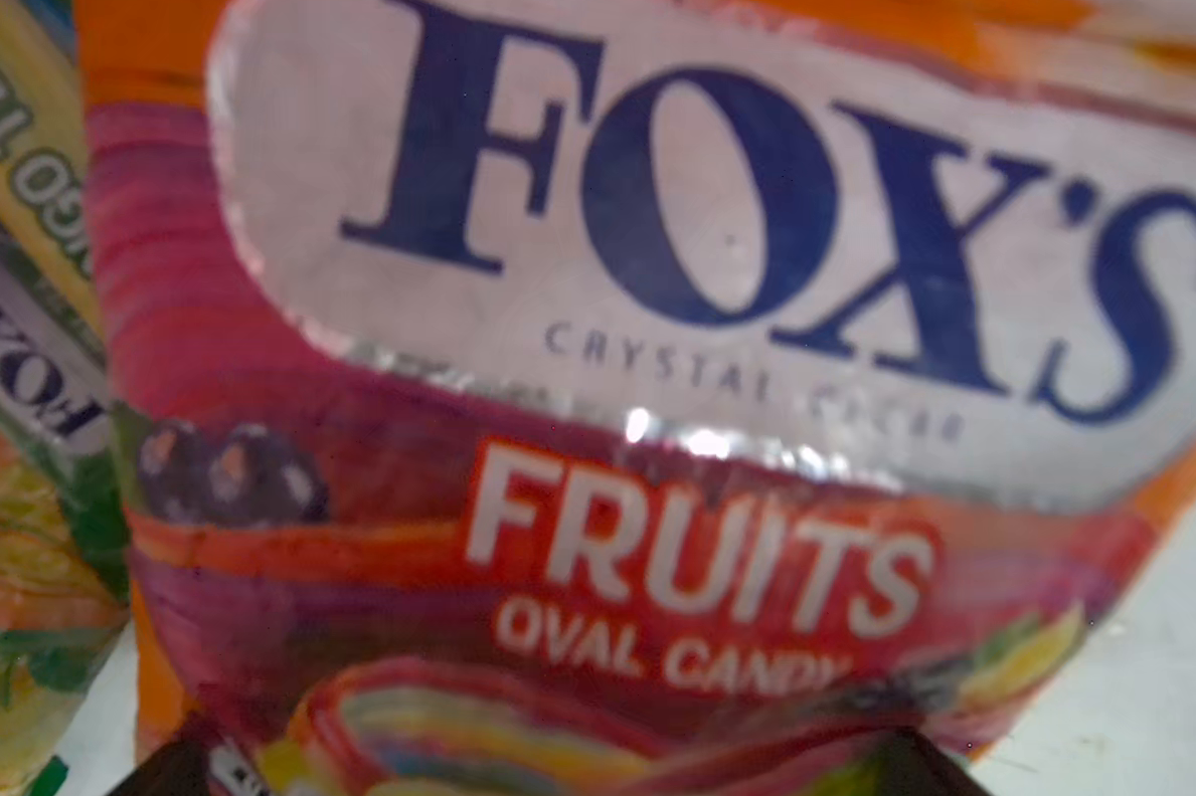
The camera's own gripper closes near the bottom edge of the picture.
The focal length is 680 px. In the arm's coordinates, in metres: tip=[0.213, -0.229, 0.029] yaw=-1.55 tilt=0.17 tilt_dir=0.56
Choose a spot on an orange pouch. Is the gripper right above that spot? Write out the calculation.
Orange pouch: pixel (602, 226)
Where the gripper would land: (523, 790)
Gap right in the picture ~ 0.009 m
Gap up in the picture ~ 0.073 m
Picture right, in the arm's axes = (cos(yaw), sin(yaw)) = (cos(-1.55), sin(-1.55)) = (0.021, -1.000)
Picture up, in the arm's axes = (-sin(yaw), cos(yaw)) = (1.000, 0.021)
Move = gap right * picture right + gap up * picture up = 0.009 * (0.021, -1.000) + 0.073 * (1.000, 0.021) = (0.073, -0.007) m
Goal = tip + move = (0.213, -0.229) + (0.073, -0.007) = (0.286, -0.236) m
Distance to move = sqrt(0.073**2 + (-0.007)**2) = 0.073 m
Lined up (within 0.02 m)? 0.073 >= 0.02, so no
